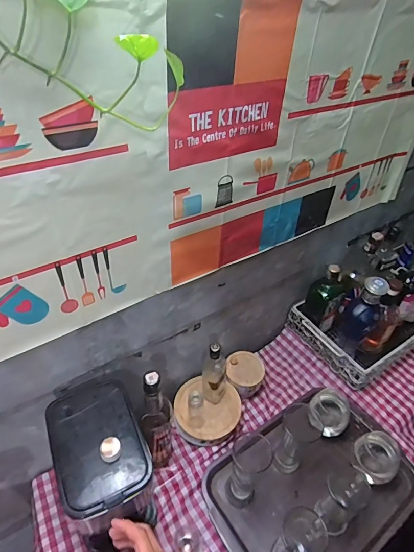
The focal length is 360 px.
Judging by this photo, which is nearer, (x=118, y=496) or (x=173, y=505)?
(x=118, y=496)

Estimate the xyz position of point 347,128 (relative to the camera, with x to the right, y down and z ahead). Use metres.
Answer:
(0.279, -0.293, 0.710)

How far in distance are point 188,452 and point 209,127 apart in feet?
2.186

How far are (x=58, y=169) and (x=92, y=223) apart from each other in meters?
0.091

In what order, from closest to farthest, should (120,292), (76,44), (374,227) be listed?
(76,44)
(120,292)
(374,227)

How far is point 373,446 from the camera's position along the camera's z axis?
78.4 cm

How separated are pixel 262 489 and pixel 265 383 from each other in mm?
256

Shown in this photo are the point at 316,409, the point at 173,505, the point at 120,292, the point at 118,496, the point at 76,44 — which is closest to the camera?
the point at 76,44

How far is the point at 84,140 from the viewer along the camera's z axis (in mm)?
434

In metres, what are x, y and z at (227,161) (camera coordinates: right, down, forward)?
(0.034, -0.186, 0.583)

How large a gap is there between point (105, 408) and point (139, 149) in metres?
0.416

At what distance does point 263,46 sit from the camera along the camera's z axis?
496 mm

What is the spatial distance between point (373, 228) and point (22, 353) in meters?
0.923

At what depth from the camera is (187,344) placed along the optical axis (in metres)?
0.816

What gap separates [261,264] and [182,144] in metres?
0.364

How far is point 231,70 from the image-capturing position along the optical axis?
0.496 metres

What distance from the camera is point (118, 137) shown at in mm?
458

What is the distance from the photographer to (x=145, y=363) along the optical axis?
2.493 feet

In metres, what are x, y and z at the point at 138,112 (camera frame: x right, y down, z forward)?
(-0.086, -0.205, 0.450)

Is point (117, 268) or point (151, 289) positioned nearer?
point (117, 268)

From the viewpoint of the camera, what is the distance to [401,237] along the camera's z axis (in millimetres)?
1154

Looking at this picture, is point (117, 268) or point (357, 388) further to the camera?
point (357, 388)

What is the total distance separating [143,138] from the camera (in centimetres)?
47.5
